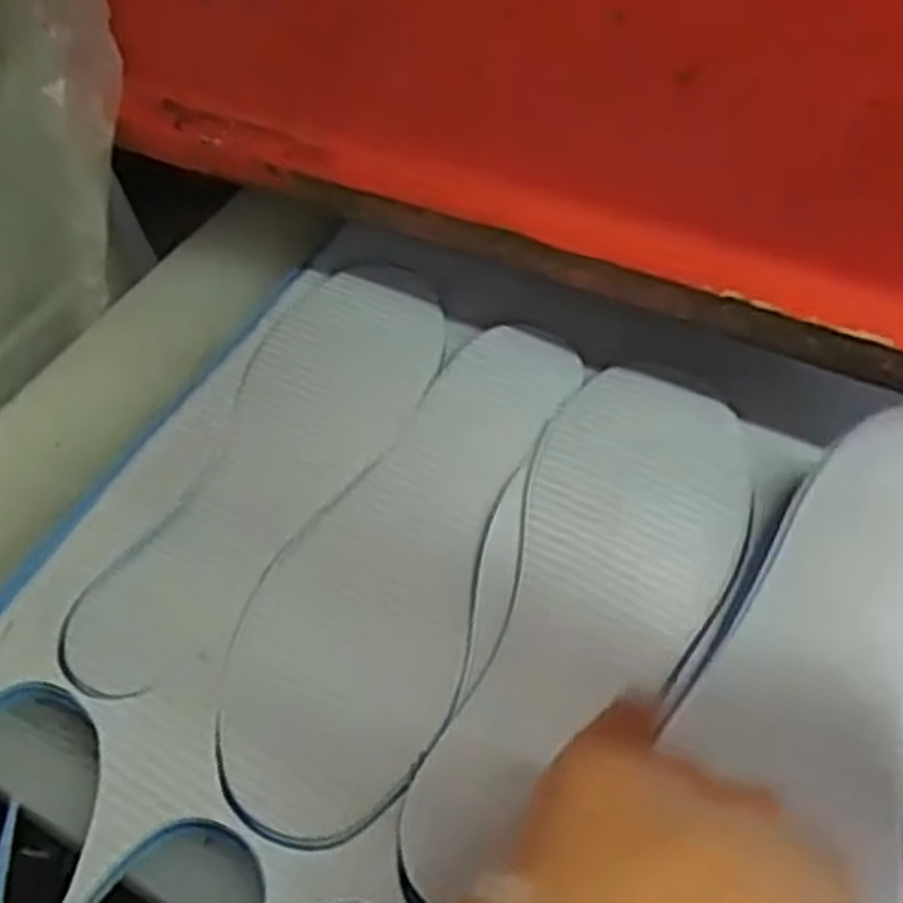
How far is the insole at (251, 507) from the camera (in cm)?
48.7
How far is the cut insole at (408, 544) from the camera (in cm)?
45.2
